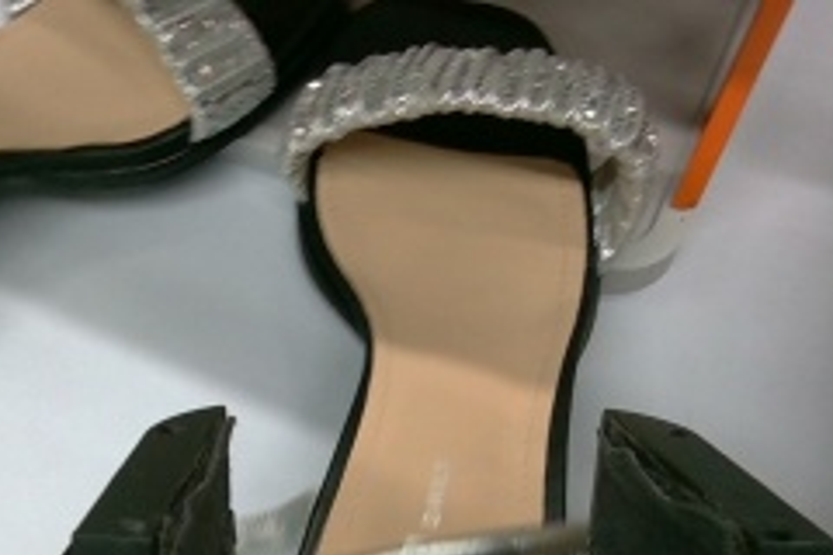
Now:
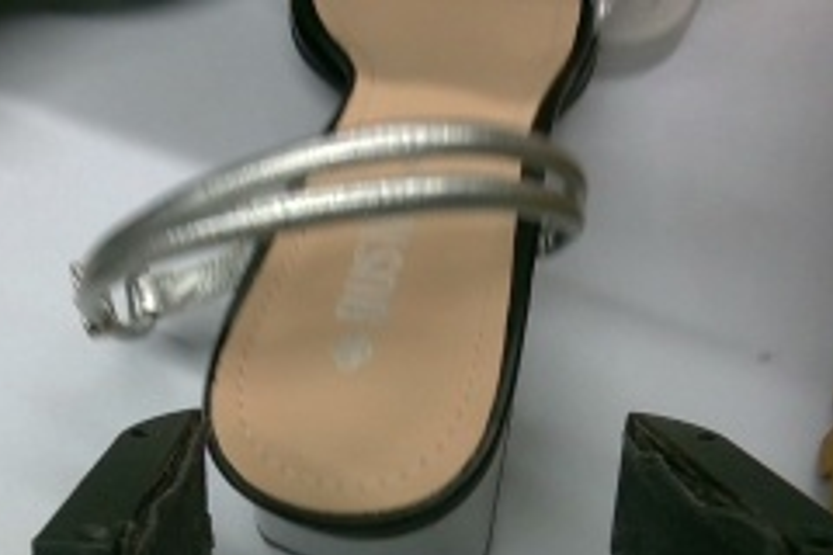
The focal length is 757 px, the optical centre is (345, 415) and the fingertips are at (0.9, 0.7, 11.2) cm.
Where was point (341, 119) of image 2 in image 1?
[363, 392]
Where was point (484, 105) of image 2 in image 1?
[504, 390]
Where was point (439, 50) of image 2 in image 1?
[452, 307]
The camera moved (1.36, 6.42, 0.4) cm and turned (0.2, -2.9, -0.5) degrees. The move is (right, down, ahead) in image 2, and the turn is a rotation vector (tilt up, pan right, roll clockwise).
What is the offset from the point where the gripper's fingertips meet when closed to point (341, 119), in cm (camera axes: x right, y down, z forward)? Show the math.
Same point in image 1: (363, 392)
Lens distortion: small
Corrected for the turn = (363, 392) rotated by (-0.2, 2.9, 0.5) degrees = (402, 395)
Parallax in y = 395 - 119 = 276 px
Pixels from centre = 395 - 415 = -20 px
Depth = (focal length × move down - pixels from centre × move ahead) / parallax = (757 × 6.42 - (-20) × 0.4) / 276 = (4859.94 - (-8)) / 276 = 4867.94 / 276 = 17.6 cm
Right of the camera = (x - centre x) × depth / focal length = (341 - 345) × 17.6 / 757 = -0.1 cm
Down from the camera = (y - centre y) × depth / focal length = (119 - 415) × 17.6 / 757 = -6.9 cm
Offset = (right, down, depth) - fingertips = (-0.1, -6.9, 17.6) - (0.9, 0.7, 11.2) = (-1.0, -7.6, 6.4) cm
Would the fingertips close on that exact spot? no
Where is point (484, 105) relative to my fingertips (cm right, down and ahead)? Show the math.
Same point in image 1: (504, 390)
Lens distortion: small
Corrected for the turn = (504, 390) rotated by (-0.2, 2.9, 0.5) degrees = (545, 394)
Parallax in y = 394 - 105 = 289 px
Pixels from centre = 394 - 415 = -21 px
Depth = (focal length × move down - pixels from centre × move ahead) / parallax = (757 × 6.42 - (-21) × 0.4) / 289 = (4859.94 - (-8.4)) / 289 = 4868.34 / 289 = 16.8 cm
Right of the camera = (x - centre x) × depth / focal length = (484 - 345) × 16.8 / 757 = 3.1 cm
Down from the camera = (y - centre y) × depth / focal length = (105 - 415) × 16.8 / 757 = -6.9 cm
Offset = (right, down, depth) - fingertips = (3.1, -6.9, 16.8) - (0.9, 0.7, 11.2) = (2.2, -7.6, 5.6) cm
Would the fingertips close on that exact spot? no
